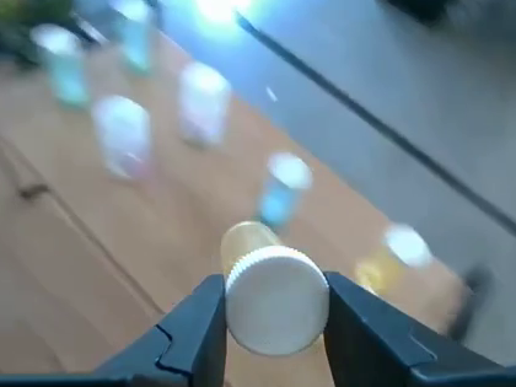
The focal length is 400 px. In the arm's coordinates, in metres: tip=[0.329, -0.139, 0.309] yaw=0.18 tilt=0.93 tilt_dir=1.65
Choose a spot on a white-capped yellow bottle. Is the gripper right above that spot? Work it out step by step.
White-capped yellow bottle: at (270, 293)
Where the gripper would land: (278, 289)
Error right in the picture ≈ -0.005 m
Error up in the picture ≈ -0.006 m
Picture right, in the arm's axes = (cos(yaw), sin(yaw)) = (cos(0.18), sin(0.18)) = (0.984, 0.179)
Picture up, in the arm's axes = (-sin(yaw), cos(yaw)) = (-0.179, 0.984)
Move = error right · picture right + error up · picture up = -0.005 · (0.984, 0.179) + (-0.006) · (-0.179, 0.984) = (-0.004, -0.007) m
Goal = tip + move = (0.329, -0.139) + (-0.004, -0.007) = (0.325, -0.146) m
Distance to move = √((-0.004)² + (-0.007)²) = 0.008 m
Lined up (within 0.02 m)? 0.008 < 0.02, so yes
